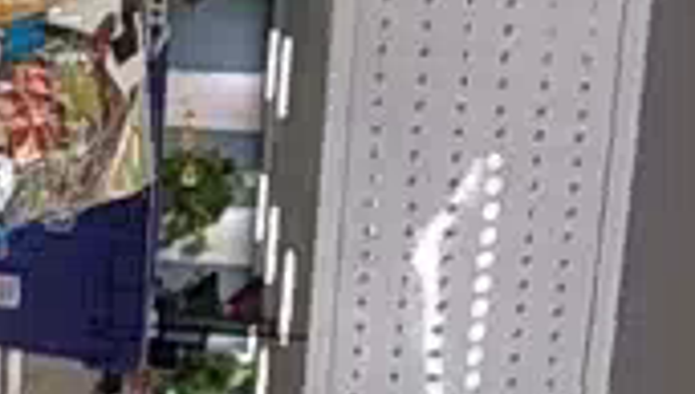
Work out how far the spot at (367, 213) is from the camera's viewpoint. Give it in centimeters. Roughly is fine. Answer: Close to 57 cm.
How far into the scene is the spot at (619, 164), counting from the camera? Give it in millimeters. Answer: Close to 590 mm.
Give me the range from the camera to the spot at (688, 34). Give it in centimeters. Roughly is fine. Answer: Roughly 291 cm from the viewpoint.
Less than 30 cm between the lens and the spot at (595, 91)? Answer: no
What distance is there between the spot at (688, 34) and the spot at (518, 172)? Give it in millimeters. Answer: Just about 2554 mm.
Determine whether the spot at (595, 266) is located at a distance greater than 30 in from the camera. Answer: no
